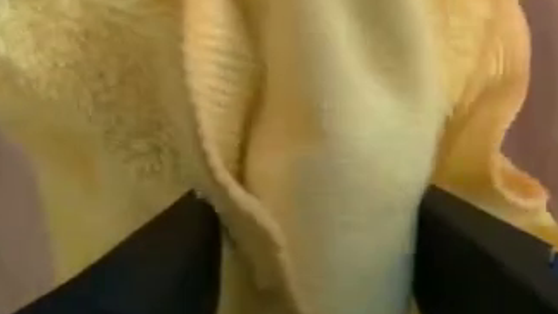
<question>Find which of the surface at (340,9) and the surface at (498,182) lies farther from the camera.</question>
<answer>The surface at (498,182).</answer>
<question>The surface at (538,73) closer than the surface at (2,9)? (Y/N)</question>
<answer>N.</answer>
<question>nearer the camera? the surface at (179,230) or the surface at (464,87)</question>
<answer>The surface at (179,230).</answer>
<question>Please report the distance between the lens and the surface at (457,159). Roughly is fine.</question>
<answer>11 centimetres.</answer>
<question>How far does the surface at (2,9) sit from the surface at (498,182)? Roughly is fine.</question>
<answer>10 centimetres.</answer>
